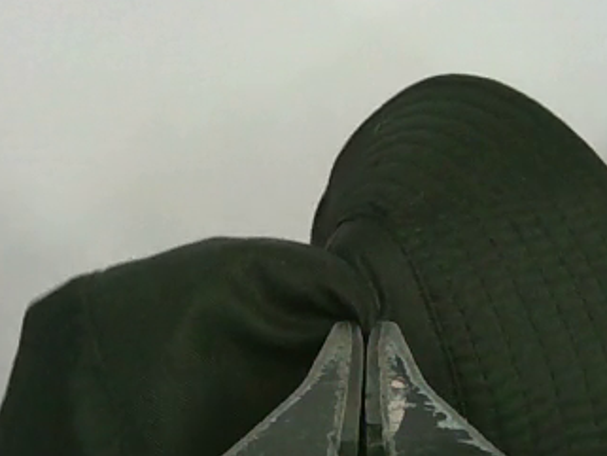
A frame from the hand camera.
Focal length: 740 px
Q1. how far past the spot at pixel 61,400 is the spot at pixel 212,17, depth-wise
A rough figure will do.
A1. 301mm

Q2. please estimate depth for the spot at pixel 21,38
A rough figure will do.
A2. 442mm

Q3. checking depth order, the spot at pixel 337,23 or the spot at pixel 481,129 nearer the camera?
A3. the spot at pixel 481,129

